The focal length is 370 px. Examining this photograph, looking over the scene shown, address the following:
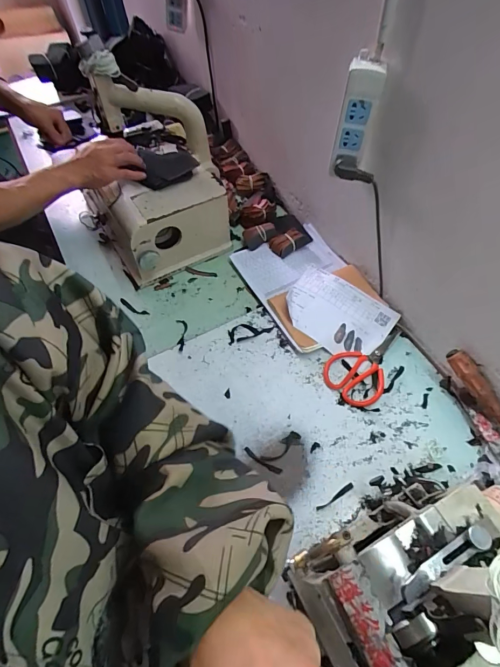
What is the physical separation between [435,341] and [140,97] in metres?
0.728

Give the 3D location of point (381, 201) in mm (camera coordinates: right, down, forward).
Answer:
(224, -224, 625)

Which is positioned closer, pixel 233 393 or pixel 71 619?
pixel 71 619

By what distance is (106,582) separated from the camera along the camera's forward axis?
26.3cm

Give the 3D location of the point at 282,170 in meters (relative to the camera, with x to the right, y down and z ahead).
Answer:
(0.099, -0.499, 1.126)

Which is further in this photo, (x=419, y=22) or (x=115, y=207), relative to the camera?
(x=115, y=207)

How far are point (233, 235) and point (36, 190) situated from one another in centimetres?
39.6

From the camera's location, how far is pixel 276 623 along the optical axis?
0.234m

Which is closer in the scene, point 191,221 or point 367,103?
point 367,103

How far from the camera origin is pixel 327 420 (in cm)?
62.9

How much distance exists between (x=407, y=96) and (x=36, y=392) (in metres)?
0.582

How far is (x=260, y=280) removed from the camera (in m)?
0.788

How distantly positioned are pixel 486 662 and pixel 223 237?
75.9 cm

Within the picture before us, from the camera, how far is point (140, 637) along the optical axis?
11.32 inches

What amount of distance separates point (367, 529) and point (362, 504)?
0.138 feet

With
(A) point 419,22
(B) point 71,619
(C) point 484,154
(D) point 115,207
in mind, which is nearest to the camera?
(B) point 71,619

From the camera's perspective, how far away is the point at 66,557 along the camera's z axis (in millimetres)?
233

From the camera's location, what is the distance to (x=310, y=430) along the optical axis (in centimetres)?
62.0

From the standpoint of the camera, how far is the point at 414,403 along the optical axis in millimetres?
645

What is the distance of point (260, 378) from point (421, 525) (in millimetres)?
337

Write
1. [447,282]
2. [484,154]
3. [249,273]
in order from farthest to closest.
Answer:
[249,273], [447,282], [484,154]

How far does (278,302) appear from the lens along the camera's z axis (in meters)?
0.728

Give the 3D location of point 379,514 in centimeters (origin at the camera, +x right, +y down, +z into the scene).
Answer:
(18.8, 26.2, 53.3)
